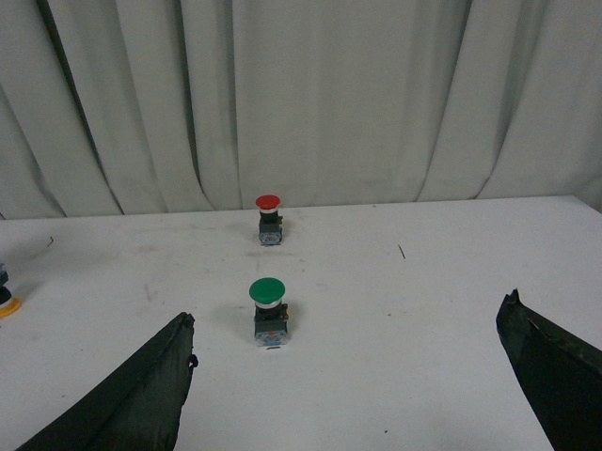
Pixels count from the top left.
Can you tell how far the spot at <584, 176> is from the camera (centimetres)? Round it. Around 71 centimetres.
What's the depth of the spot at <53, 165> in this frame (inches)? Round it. Around 26 inches.
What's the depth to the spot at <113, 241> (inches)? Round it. Around 25 inches.
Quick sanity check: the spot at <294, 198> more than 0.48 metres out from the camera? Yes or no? Yes.
